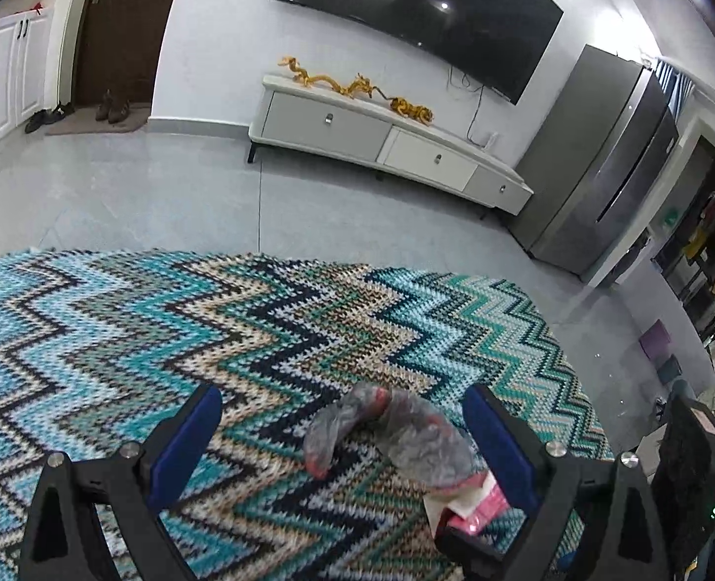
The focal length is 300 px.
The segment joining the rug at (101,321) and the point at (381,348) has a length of 191mm.
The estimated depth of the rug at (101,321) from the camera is 137mm.
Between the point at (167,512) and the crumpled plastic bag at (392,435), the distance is 127mm.
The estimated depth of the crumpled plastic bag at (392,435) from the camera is 154mm.
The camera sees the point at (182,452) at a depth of 69mm.
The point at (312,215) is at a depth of 1171mm.
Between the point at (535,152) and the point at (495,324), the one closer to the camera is the point at (495,324).
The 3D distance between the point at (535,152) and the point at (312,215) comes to 1779mm.
